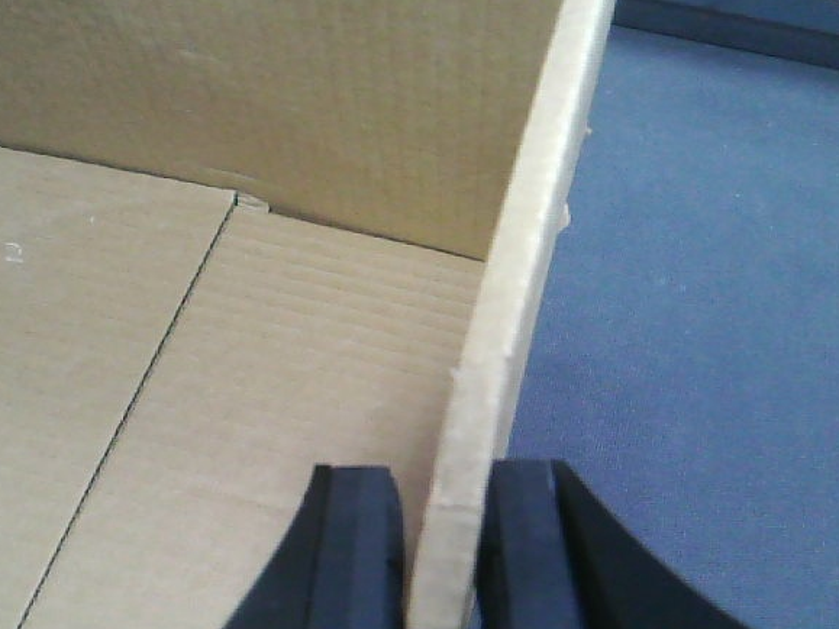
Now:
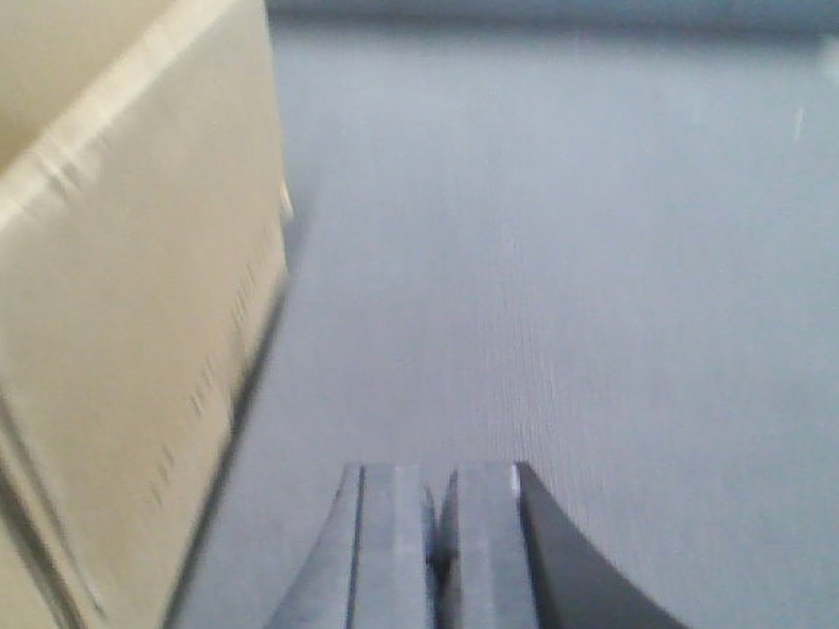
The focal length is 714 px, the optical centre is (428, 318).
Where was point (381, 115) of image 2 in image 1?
[676, 198]
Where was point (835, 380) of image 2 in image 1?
out of view
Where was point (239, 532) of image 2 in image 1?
out of view
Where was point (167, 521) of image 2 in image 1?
out of view
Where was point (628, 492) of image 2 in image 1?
out of view
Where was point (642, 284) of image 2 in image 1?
out of view
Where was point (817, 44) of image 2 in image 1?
out of view
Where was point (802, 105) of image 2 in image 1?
out of view
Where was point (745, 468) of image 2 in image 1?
out of view
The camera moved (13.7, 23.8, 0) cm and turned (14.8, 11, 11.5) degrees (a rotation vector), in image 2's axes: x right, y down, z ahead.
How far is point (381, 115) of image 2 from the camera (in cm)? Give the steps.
Same point in image 1: (676, 198)
Lens distortion: small
Without the rotation = (676, 198) rotated by (-14.8, -11, -11.5) degrees = (519, 353)
Shift in y = 353 − 115 = 238 px
Pixels from centre = 353 − 318 = 35 px
Depth = (focal length × move down − pixels from centre × move ahead) / shift = (714 × 23.8 − 35 × 0) / 238 = (16993.2 − 0) / 238 = 16993.2 / 238 = 71.4 cm
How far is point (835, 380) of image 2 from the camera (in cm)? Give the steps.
Same point in image 1: out of view, so can't triangulate
Depth by eye ≈ 43.3 cm
